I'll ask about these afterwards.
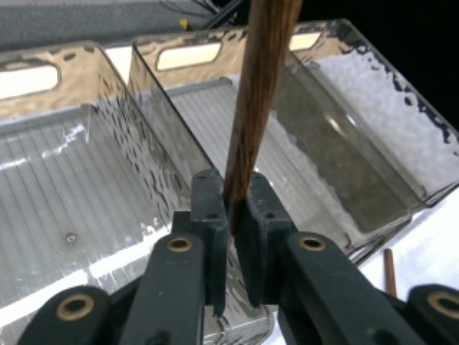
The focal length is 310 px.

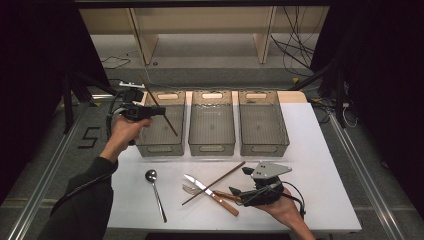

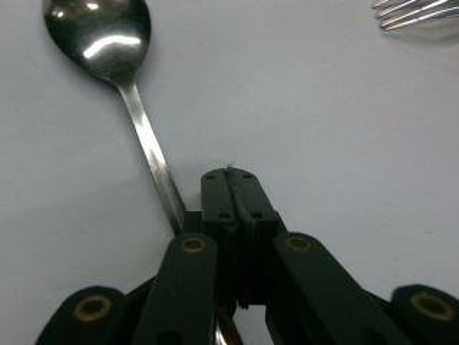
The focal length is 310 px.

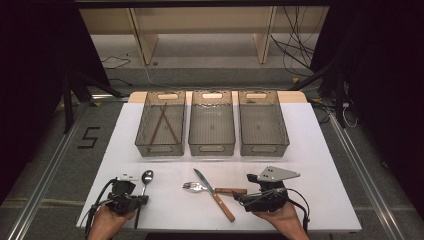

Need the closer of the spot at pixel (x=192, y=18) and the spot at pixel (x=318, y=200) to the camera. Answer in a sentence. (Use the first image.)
Of the spot at pixel (x=192, y=18) and the spot at pixel (x=318, y=200), the one in front from the camera's view is the spot at pixel (x=318, y=200).
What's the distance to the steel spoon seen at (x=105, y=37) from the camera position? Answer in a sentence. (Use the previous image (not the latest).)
Relative to the camera, the steel spoon seen at (x=105, y=37) sits at a depth of 10.6 cm.
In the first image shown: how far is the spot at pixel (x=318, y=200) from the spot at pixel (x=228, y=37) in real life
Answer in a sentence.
The spot at pixel (x=228, y=37) and the spot at pixel (x=318, y=200) are 20.9 cm apart.
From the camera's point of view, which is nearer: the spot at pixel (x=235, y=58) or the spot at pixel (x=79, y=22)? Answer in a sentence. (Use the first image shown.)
Of the spot at pixel (x=235, y=58) and the spot at pixel (x=79, y=22), the camera is closer to the spot at pixel (x=235, y=58).
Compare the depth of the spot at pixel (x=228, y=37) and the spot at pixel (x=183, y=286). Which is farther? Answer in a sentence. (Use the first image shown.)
Of the spot at pixel (x=228, y=37) and the spot at pixel (x=183, y=286), the more distant from the viewpoint is the spot at pixel (x=228, y=37).
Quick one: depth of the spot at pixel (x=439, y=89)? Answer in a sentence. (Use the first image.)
The photo places the spot at pixel (x=439, y=89) at a depth of 95.9 cm.
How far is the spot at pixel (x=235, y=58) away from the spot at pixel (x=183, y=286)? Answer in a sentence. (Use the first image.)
The distance from the spot at pixel (x=235, y=58) to the spot at pixel (x=183, y=286) is 37.7 cm.
